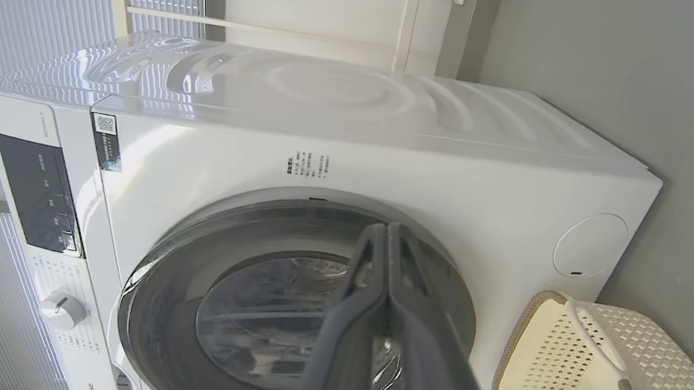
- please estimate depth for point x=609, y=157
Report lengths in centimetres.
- 50 cm
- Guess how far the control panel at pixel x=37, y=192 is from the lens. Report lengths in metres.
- 0.45 m
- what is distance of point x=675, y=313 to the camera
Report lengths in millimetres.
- 459 mm
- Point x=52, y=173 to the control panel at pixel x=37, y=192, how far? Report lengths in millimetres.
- 36 mm
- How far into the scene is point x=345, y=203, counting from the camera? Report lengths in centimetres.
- 43 cm
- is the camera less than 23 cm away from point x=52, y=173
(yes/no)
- no
